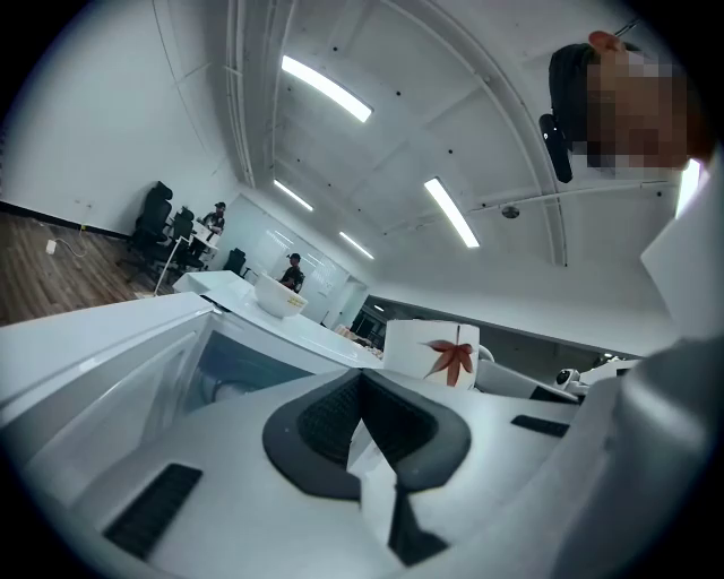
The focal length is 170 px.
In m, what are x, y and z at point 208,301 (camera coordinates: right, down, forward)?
(-0.170, 0.016, 0.154)

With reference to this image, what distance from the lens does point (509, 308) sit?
232.0 cm

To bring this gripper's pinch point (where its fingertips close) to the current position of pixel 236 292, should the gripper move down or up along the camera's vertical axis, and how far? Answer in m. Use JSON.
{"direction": "up", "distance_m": 0.045}

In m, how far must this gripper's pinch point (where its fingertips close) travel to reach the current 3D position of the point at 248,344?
0.168

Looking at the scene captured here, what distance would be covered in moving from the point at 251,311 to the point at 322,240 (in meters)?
5.505

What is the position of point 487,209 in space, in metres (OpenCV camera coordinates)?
(1.710, -1.055, 1.905)

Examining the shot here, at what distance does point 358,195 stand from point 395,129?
6.798 feet

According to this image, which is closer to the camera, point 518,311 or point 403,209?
point 518,311

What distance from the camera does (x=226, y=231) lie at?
154.86 inches

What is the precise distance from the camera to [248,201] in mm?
4211

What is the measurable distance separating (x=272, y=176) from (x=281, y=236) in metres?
1.863

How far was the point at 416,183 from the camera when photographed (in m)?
2.820

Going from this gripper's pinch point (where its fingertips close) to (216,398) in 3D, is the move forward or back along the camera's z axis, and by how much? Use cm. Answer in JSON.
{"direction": "forward", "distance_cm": 12.4}

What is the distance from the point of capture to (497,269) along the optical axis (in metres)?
2.725

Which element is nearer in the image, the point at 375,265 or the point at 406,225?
the point at 406,225

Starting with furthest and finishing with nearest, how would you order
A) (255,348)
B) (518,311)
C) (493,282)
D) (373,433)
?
1. (493,282)
2. (518,311)
3. (255,348)
4. (373,433)

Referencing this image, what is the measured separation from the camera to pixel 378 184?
337.2cm

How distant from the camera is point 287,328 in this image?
0.252 metres

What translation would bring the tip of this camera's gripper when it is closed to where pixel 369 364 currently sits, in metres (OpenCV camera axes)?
(0.009, 0.108, 0.226)

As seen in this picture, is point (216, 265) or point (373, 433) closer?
point (373, 433)

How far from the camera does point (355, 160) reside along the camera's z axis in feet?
9.836

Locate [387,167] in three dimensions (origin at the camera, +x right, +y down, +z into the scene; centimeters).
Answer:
(49.3, -225.5, 283.0)

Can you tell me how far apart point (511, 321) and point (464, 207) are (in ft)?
6.982

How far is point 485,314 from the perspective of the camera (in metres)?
2.629

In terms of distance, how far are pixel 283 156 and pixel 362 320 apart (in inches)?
190.41

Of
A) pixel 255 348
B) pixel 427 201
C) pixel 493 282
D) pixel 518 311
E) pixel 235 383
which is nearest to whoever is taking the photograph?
pixel 255 348

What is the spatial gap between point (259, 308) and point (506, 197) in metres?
3.261
